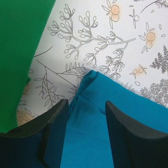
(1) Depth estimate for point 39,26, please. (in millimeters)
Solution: I'd estimate 135 mm.
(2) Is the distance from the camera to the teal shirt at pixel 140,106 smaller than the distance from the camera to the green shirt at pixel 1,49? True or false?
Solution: false
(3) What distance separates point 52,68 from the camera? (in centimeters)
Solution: 16.2 cm from the camera.
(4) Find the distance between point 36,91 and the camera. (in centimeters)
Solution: It's 16.3 cm away.
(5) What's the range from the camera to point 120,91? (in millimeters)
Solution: 181 mm from the camera.
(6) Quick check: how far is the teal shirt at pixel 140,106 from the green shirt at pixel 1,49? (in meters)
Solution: Best guess: 0.165 m.
